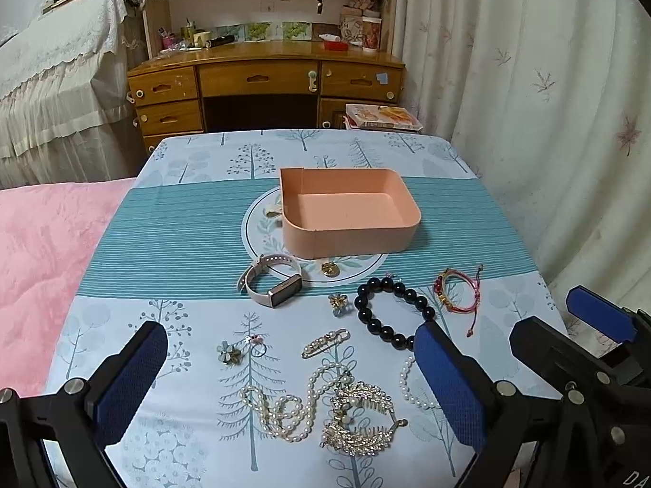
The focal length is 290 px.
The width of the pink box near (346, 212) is 7.3 inches.
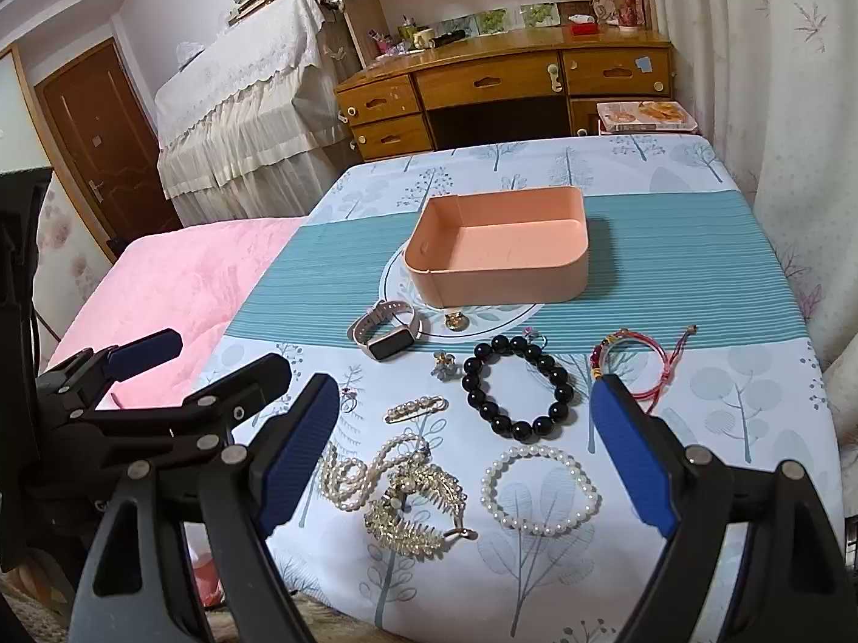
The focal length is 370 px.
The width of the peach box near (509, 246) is 7.6 inches.
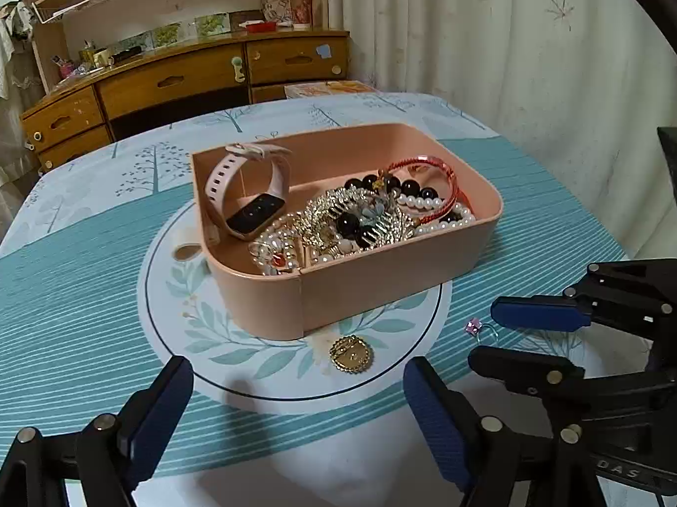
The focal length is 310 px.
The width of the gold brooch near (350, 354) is 0.8 inches.
